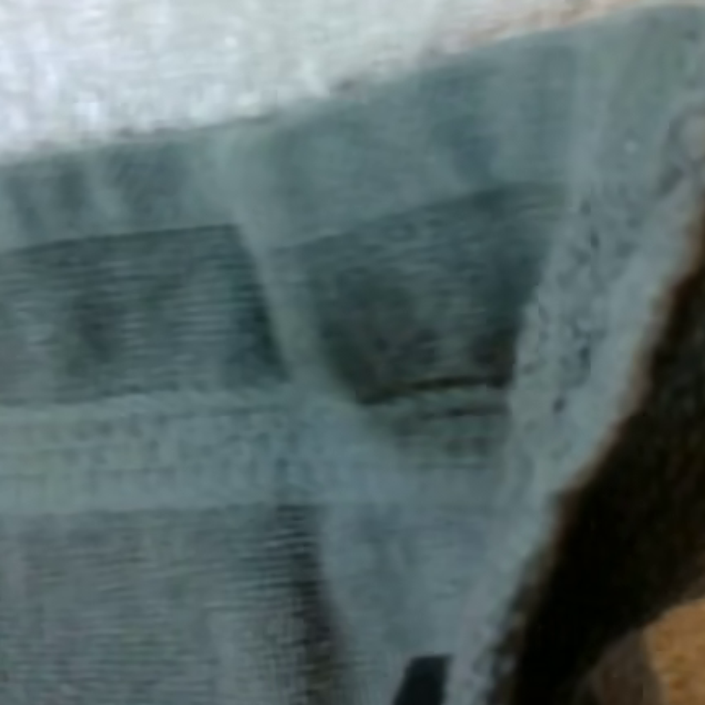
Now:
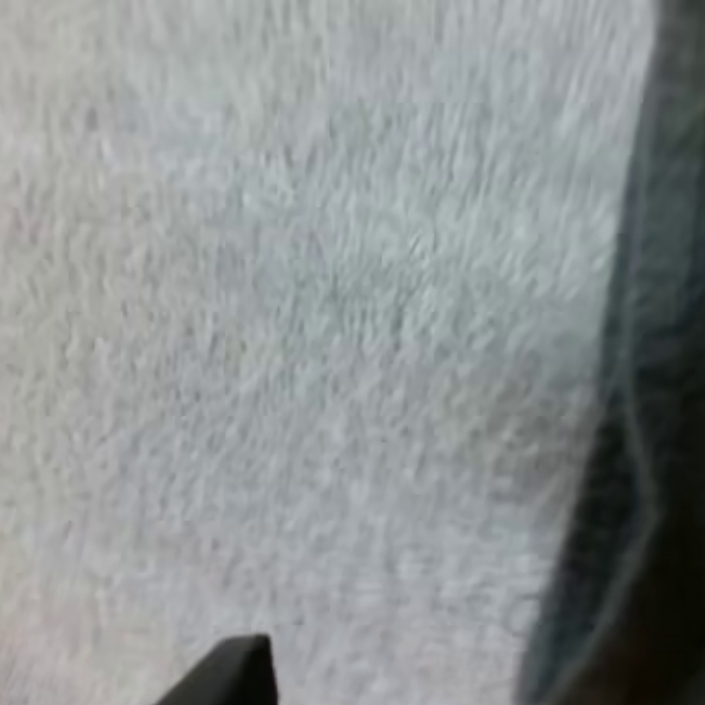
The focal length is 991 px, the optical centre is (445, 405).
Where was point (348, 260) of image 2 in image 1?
out of view
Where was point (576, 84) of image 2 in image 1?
out of view
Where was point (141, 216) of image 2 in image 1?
out of view
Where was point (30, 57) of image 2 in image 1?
out of view
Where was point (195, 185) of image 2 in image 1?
out of view
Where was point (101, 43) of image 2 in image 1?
out of view
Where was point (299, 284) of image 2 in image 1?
out of view
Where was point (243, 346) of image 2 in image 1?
out of view
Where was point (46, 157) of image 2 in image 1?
out of view
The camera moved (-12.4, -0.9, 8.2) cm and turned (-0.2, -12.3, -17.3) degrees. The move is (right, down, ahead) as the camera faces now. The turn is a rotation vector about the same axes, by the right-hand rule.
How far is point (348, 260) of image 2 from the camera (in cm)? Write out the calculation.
Match in image 1: out of view, so can't triangulate
Depth ≈ 21.5 cm
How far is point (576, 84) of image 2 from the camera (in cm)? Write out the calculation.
Match in image 1: out of view, so can't triangulate
Depth ≈ 18.5 cm
